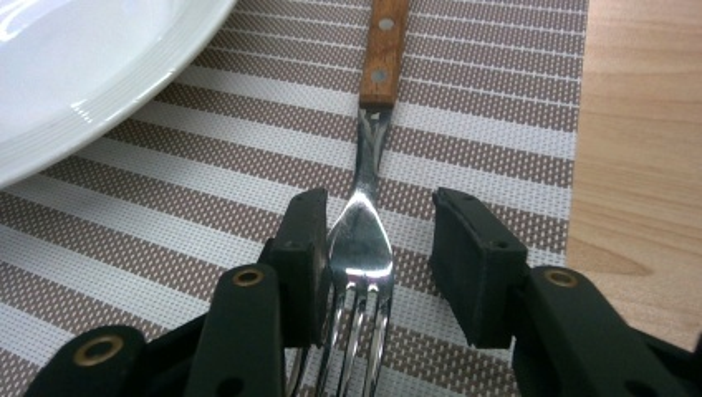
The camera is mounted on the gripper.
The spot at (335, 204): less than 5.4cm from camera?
No.
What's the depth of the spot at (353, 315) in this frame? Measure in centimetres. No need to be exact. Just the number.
9
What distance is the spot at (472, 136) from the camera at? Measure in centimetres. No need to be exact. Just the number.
13
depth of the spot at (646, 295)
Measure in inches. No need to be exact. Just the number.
4
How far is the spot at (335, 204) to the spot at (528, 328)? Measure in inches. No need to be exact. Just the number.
3
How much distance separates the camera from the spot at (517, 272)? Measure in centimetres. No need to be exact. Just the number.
7
